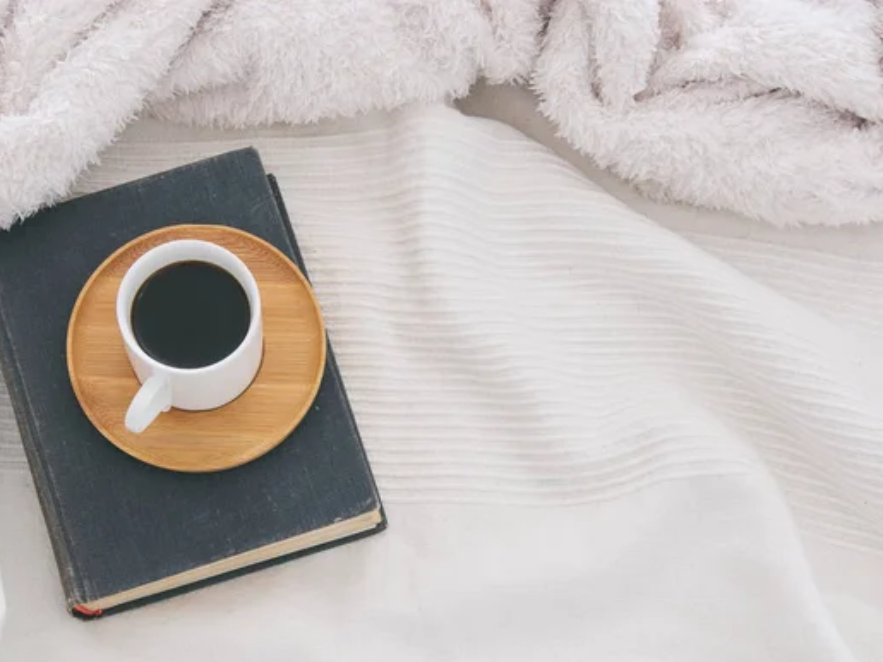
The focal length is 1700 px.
What's the range from the camera to the black coffee, in inches?
=> ~36.1 inches
Need depth of the book from the camera. [inches]
=> ~37.4 inches
Camera-to-book spine range, in inches?
=> ~37.9 inches
Compute the depth of the white coffee cup in camera coordinates. [inches]
=> ~35.5 inches
Next, the distance between the black coffee near [191, 314] and the book spine near [24, 422]. [inches]
=> ~4.9 inches
Is the round wood coaster out past 93 inches from the camera? (Y/N)
=> N
What's the distance from my viewpoint to the spot at pixel [647, 211], in inches?
=> ~42.2 inches
